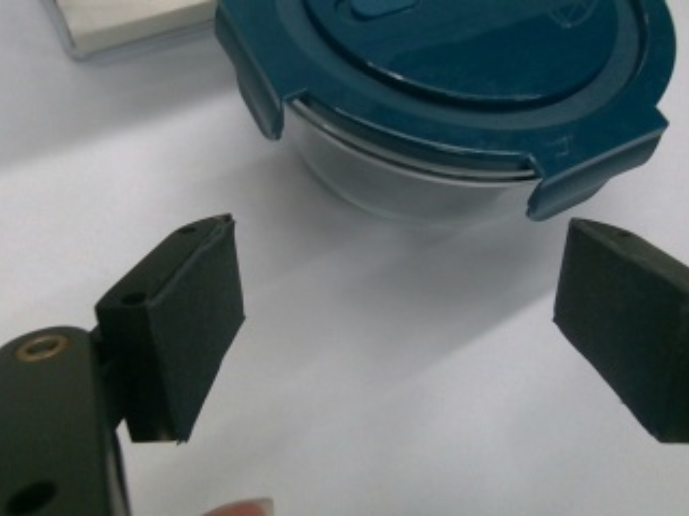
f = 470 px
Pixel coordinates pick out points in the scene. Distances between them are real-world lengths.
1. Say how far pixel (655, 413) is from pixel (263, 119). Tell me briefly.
Somewhere around 122 mm.
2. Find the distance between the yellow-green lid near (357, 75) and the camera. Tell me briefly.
I don't see a yellow-green lid.
